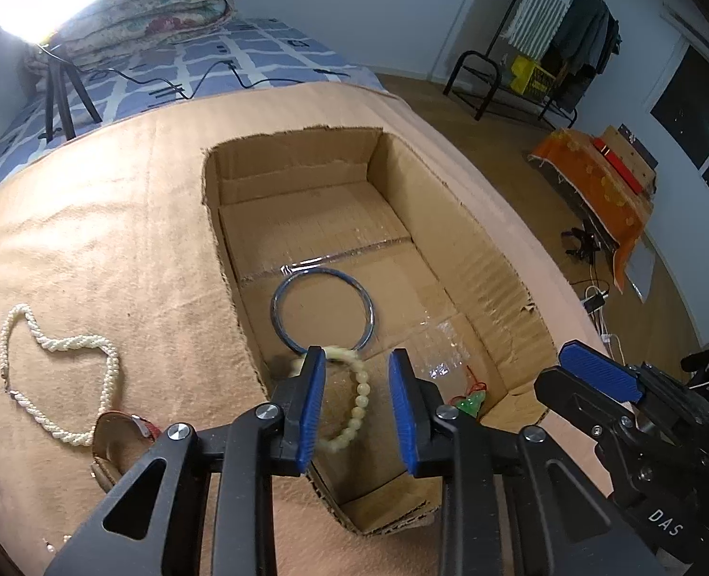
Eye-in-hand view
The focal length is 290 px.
In camera coordinates, point (x=220, y=137) has a depth of 28cm.
The depth of the open cardboard box @ (x=488, y=286) is 21cm.
The camera is separated from point (x=208, y=315) by 19cm.
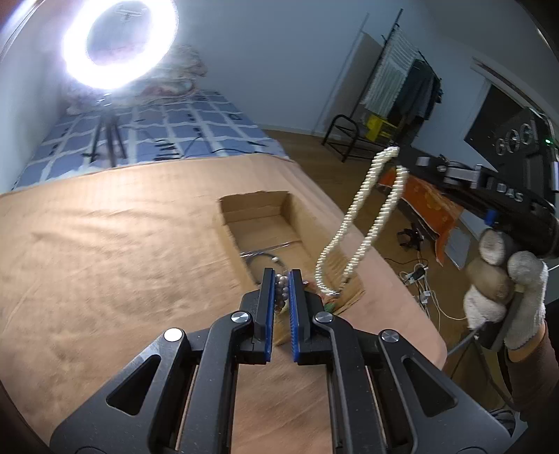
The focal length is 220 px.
In camera coordinates, the blue-checked bed @ (x=168, y=126) has a depth of 69cm.
The depth of the tan cloth @ (x=105, y=251) is 27cm.
The camera is separated from the clothes rack @ (x=402, y=91) by 173cm.
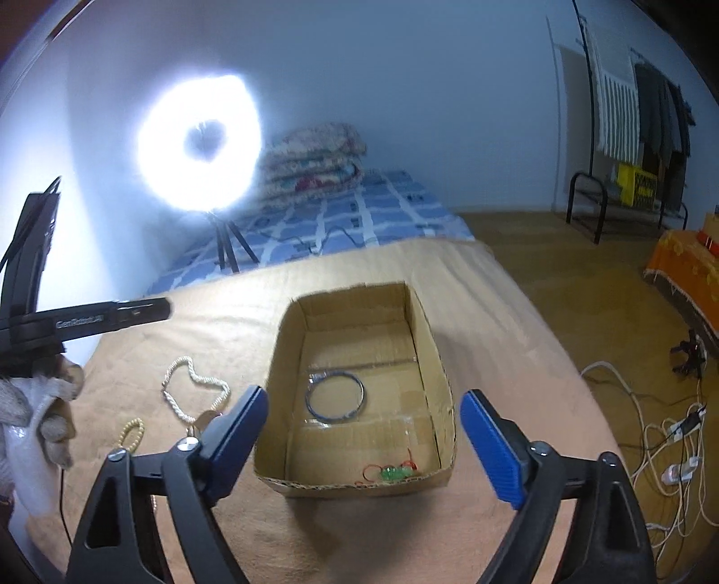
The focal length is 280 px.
In camera coordinates, point (x=207, y=307) has a depth of 53cm.
The depth of the cardboard box @ (x=428, y=343) is 29cm.
The camera is separated from the tripod @ (x=202, y=144) by 47cm.
